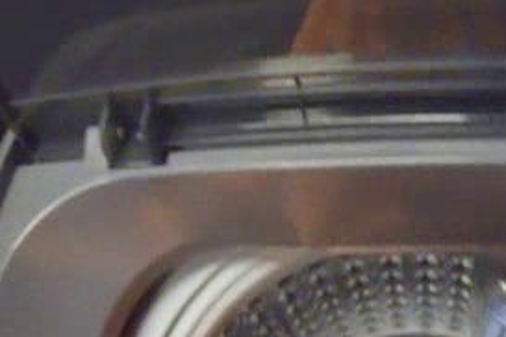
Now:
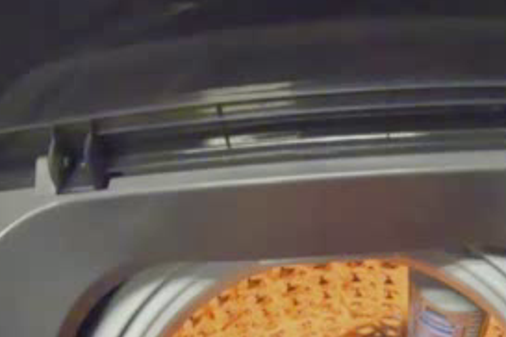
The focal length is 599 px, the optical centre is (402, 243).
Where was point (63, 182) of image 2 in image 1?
[117, 155]
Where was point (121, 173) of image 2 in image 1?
[181, 147]
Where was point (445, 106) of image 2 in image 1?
out of view
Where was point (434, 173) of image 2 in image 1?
out of view
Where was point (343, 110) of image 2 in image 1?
[437, 87]
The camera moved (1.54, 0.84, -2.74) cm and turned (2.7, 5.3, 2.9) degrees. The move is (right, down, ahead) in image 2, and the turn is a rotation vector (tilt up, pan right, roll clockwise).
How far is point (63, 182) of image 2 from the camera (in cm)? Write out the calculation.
Match in image 1: (117, 155)
Lens distortion: too large to triangulate
Depth by eye ≈ 27.0 cm
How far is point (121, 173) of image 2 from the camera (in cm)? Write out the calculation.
Match in image 1: (181, 147)
Lens distortion: too large to triangulate
Depth by eye ≈ 27.6 cm
